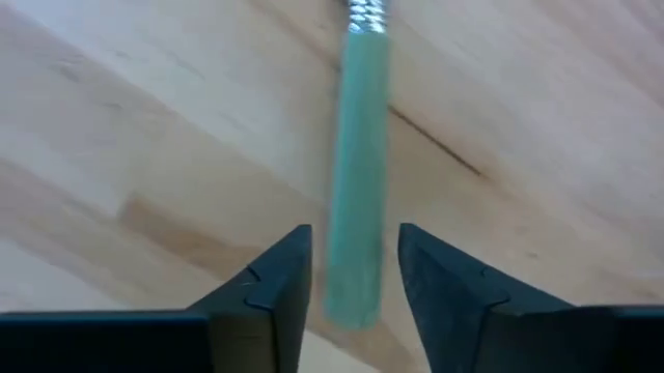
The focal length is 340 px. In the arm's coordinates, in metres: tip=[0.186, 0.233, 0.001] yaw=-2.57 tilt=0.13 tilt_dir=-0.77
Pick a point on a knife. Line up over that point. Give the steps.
Knife: at (357, 177)
Where the gripper would land: (362, 234)
Gap right in the picture ≈ -0.003 m
Gap up in the picture ≈ 0.020 m
Picture right, in the arm's axes = (cos(yaw), sin(yaw)) = (cos(-2.57), sin(-2.57)) = (-0.841, -0.541)
Picture up, in the arm's axes = (-sin(yaw), cos(yaw)) = (0.541, -0.841)
Move = gap right · picture right + gap up · picture up = -0.003 · (-0.841, -0.541) + 0.020 · (0.541, -0.841) = (0.013, -0.015) m
Goal = tip + move = (0.186, 0.233) + (0.013, -0.015) = (0.199, 0.218) m
Distance to move = √(0.013² + (-0.015)²) = 0.01985 m
Lined up before moving (within 0.02 m)? 0.01985 < 0.02, so yes
